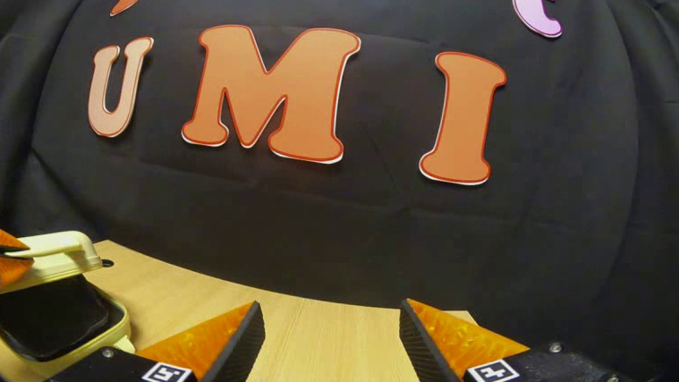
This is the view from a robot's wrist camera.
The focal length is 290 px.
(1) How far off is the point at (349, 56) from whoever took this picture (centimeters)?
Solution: 50.3 centimetres.
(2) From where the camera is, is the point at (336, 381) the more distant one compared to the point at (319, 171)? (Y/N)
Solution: N.
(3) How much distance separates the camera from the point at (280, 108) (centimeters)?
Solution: 53.0 centimetres.
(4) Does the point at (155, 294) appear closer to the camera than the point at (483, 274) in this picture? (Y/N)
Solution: Y.
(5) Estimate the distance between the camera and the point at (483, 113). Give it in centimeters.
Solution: 51.3 centimetres.
